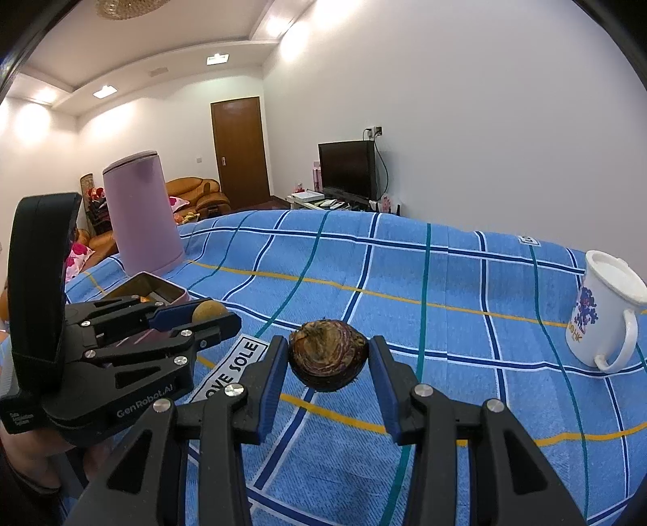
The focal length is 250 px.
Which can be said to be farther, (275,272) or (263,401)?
(275,272)

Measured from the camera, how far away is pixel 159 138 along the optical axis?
295.5cm

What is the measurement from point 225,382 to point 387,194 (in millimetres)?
1780

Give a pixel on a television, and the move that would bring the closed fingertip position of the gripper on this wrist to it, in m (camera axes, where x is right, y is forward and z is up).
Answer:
(348, 168), offset (0.172, 1.696, 0.907)

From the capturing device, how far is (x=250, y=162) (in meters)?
3.952

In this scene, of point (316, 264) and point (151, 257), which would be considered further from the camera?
point (151, 257)

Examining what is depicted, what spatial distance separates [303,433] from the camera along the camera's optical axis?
5.76 inches

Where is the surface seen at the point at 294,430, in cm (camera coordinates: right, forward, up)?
(-2.2, 14.9, -10.5)

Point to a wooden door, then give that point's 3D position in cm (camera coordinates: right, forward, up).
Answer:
(242, 148), at (-148.5, 376.4, 229.4)

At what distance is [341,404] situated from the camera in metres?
0.166

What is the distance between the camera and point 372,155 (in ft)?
5.066

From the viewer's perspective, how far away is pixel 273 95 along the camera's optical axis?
304.5cm

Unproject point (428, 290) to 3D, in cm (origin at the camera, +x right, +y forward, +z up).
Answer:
(12.3, 28.1, -1.4)

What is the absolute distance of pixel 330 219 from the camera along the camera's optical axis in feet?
1.211

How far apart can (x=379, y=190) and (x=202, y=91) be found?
12.397 feet

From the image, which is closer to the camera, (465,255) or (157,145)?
(465,255)

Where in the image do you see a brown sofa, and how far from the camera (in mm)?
(194, 192), 3231 mm

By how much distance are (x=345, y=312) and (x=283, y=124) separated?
3.620m

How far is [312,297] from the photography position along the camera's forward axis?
0.289 metres

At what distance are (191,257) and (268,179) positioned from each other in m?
4.302
